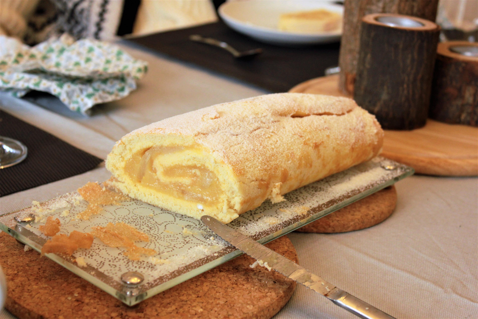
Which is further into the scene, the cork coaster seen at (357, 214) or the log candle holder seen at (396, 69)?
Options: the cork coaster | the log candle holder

the log candle holder

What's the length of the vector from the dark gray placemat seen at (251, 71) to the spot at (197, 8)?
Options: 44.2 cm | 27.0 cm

44.2 cm

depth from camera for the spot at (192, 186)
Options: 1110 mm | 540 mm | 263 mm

540 mm

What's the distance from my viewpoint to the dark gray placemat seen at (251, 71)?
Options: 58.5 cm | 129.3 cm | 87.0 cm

87.0 cm

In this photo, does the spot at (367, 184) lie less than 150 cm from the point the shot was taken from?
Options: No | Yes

Yes

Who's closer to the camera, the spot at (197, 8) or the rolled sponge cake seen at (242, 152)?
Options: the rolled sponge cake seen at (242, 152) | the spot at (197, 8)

the rolled sponge cake seen at (242, 152)

